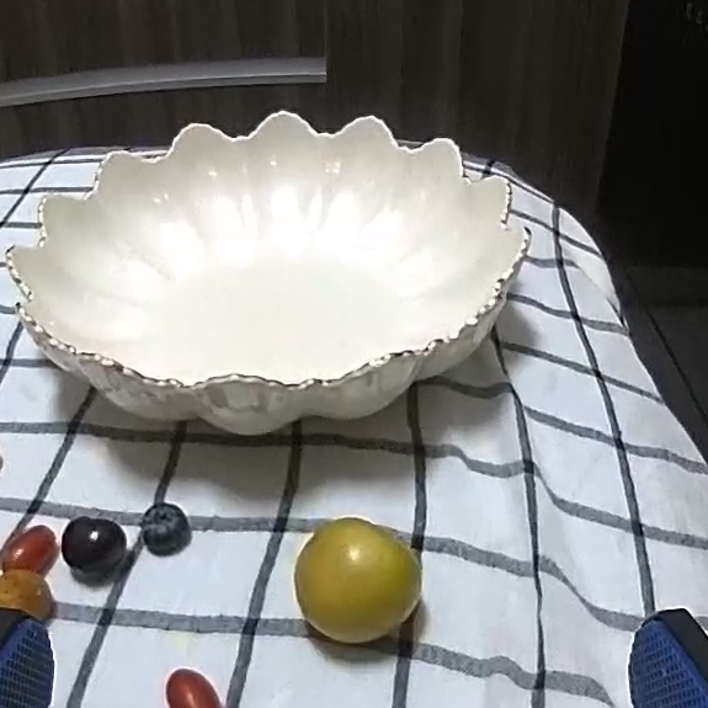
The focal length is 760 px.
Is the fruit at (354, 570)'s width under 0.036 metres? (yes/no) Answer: no
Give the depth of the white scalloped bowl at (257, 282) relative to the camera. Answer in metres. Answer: approximately 0.469 metres
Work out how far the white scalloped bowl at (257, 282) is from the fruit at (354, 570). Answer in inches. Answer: approximately 9.7 inches
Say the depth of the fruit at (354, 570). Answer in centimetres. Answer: approximately 26.8 centimetres
